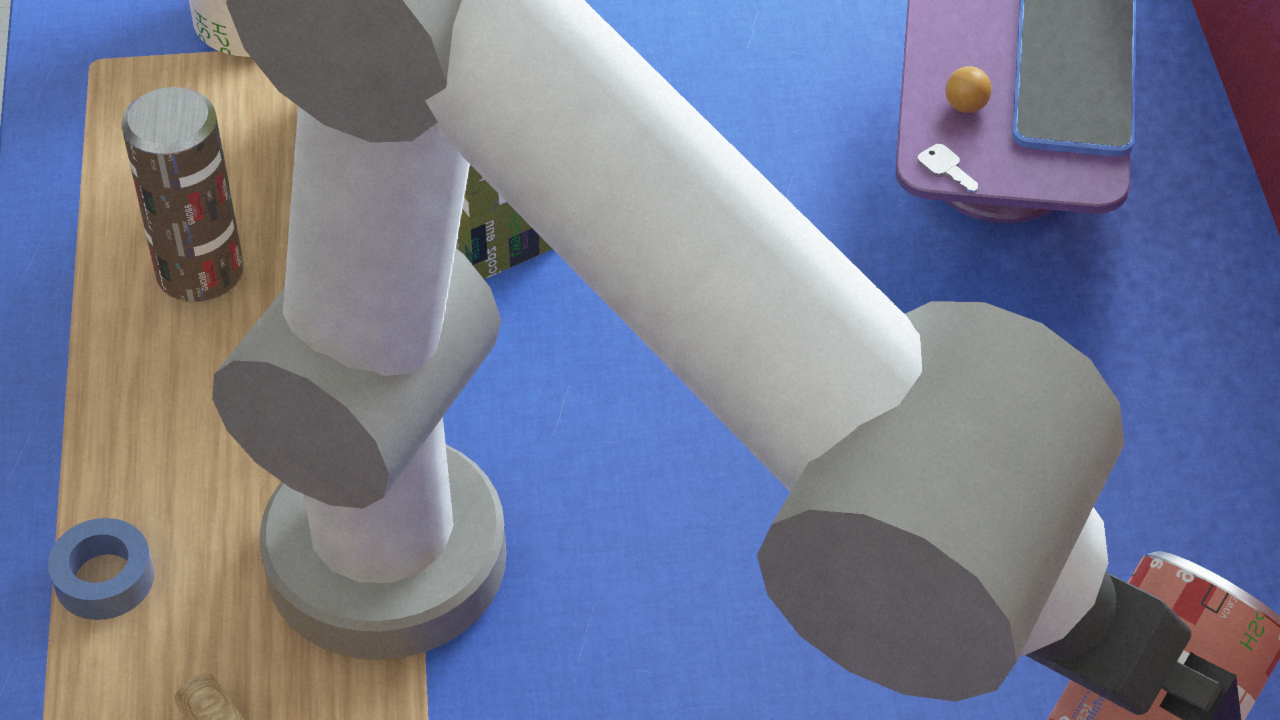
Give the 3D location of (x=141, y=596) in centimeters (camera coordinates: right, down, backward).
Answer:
(-27.0, 12.8, -132.4)

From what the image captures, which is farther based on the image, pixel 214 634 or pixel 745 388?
pixel 214 634

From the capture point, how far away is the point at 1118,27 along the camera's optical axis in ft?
4.860

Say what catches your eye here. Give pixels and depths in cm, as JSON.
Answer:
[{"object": "can", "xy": [183, 193], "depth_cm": 138.9}]

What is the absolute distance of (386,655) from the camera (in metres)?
1.295

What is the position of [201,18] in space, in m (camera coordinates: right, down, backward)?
(-0.284, -0.221, -1.585)

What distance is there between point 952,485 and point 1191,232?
2.318 feet

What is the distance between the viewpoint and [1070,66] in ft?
4.788

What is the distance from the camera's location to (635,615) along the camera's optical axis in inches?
52.02

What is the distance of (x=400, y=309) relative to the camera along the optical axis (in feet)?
3.664

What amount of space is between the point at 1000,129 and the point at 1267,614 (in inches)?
17.69

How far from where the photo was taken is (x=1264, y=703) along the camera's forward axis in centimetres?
128.6

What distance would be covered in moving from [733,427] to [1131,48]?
649 millimetres

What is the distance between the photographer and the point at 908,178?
4.631ft

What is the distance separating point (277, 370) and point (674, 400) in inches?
13.05

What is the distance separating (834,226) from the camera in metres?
1.505

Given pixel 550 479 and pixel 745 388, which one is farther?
pixel 550 479

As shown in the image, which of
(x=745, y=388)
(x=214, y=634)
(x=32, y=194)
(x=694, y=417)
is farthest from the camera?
(x=32, y=194)
